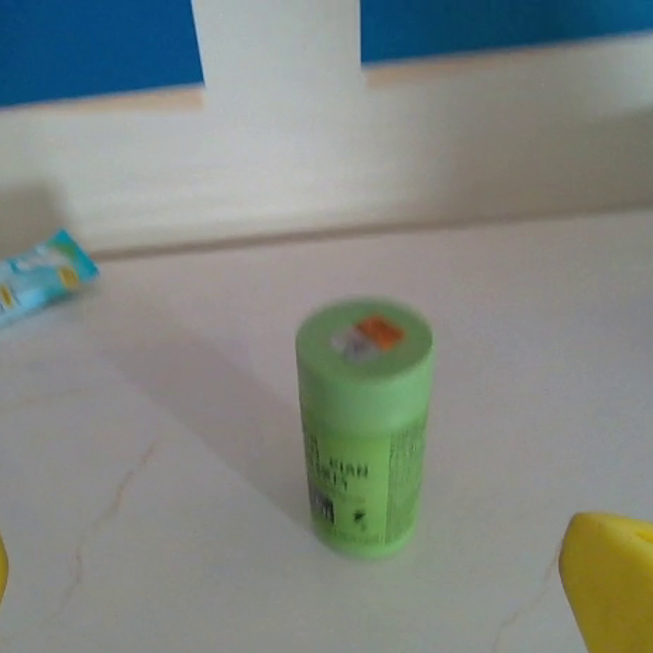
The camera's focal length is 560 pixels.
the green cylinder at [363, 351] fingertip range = 4.2in
